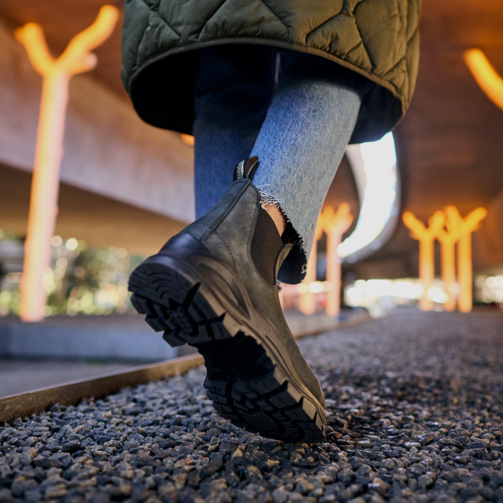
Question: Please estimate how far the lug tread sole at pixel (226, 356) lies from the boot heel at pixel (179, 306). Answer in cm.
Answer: around 7.4 cm

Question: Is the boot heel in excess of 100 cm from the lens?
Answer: no

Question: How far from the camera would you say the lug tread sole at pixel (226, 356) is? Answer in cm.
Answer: around 58.9 cm

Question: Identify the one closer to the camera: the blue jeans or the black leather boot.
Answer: the black leather boot

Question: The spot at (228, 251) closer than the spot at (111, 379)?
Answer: yes

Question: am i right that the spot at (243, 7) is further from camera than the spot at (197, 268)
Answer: yes

